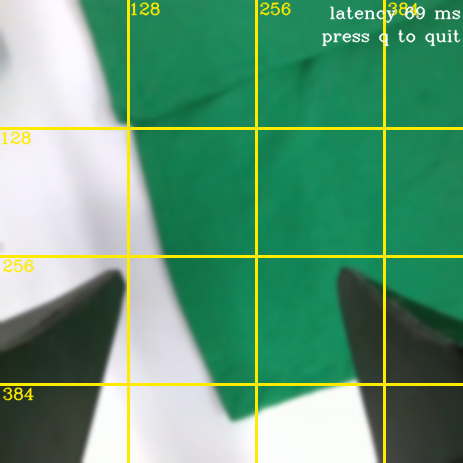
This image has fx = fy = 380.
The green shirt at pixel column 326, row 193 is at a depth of 24.7 centimeters.
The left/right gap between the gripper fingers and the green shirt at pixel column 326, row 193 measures 6.7 centimeters to the right.
